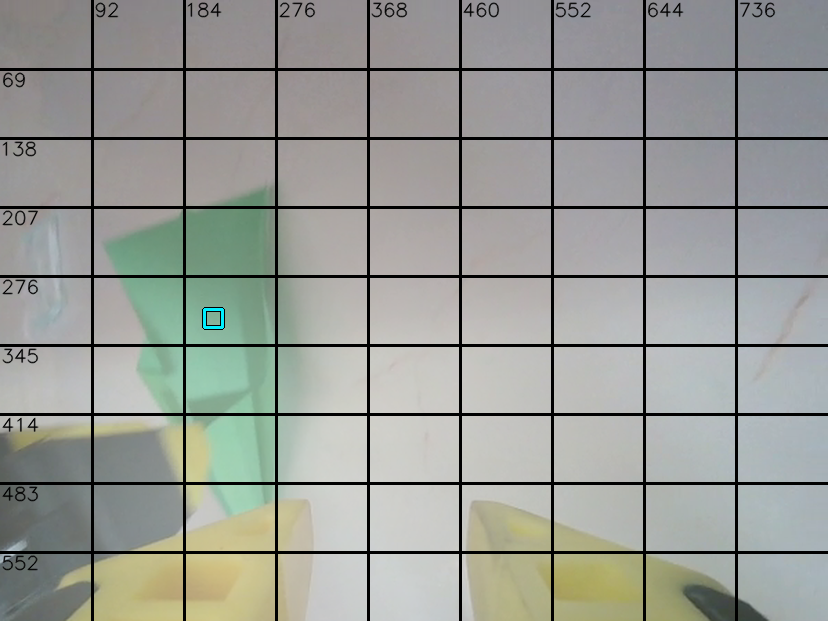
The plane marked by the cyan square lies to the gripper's left.
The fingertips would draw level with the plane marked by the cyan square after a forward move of 17.9 centimeters.
